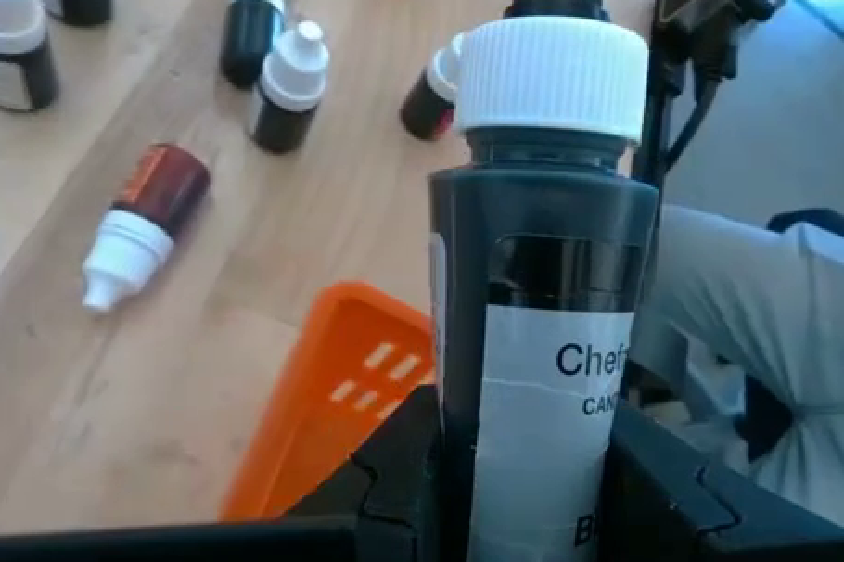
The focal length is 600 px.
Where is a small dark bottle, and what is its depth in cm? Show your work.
Location: (284, 106)
Edges: (262, 76), (319, 97)
Size in the image = √((319 - 262)² + (97 - 76)²) = 61 px
Real size ≈ 1.7 cm
Depth = focal length · real size / size in the image = 600 · 1.7 / 61 = 16.7 cm
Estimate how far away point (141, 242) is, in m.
0.155
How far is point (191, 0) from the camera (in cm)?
19.9
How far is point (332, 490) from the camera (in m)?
0.068
